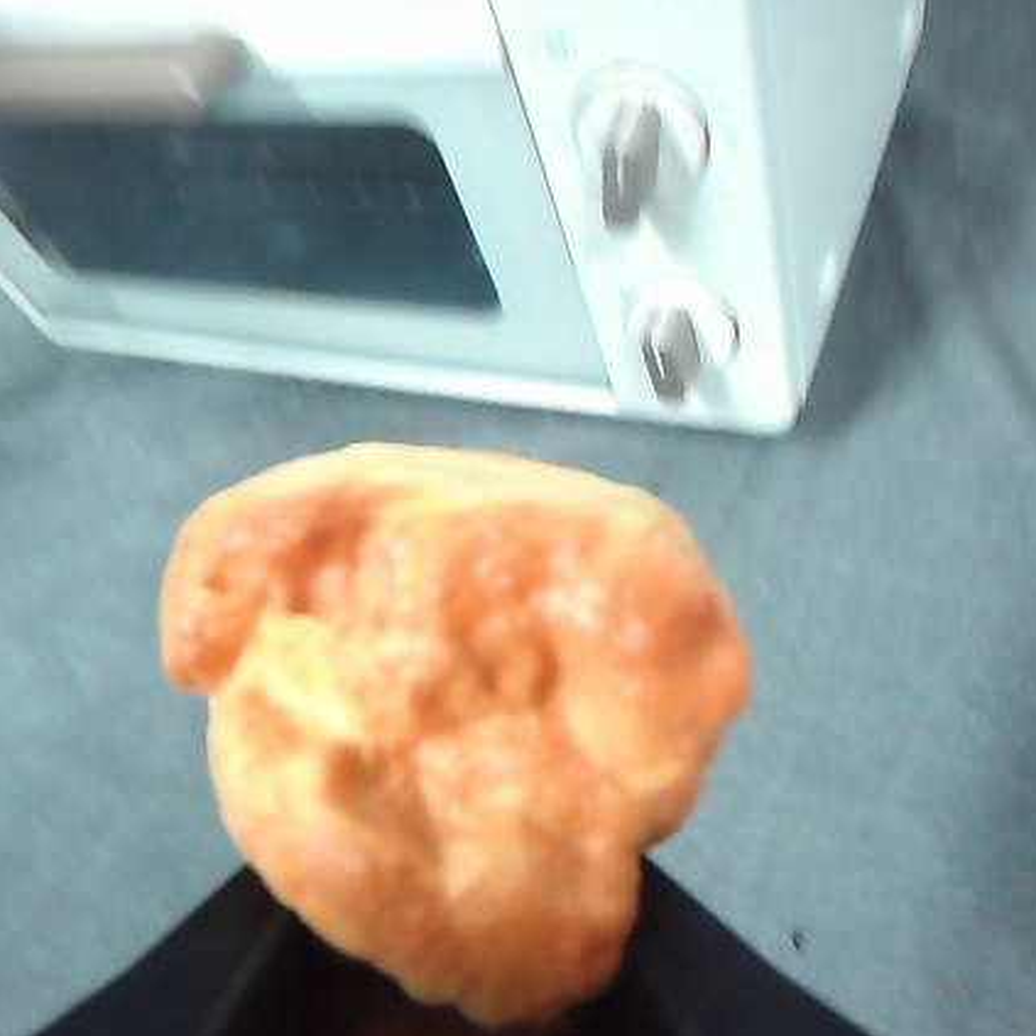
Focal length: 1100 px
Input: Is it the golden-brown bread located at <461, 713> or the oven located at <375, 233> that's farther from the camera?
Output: the oven
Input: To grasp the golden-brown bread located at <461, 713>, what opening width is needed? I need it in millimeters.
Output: 46 millimeters
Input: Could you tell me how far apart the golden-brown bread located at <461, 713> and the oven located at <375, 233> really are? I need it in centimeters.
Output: 33.0 centimeters
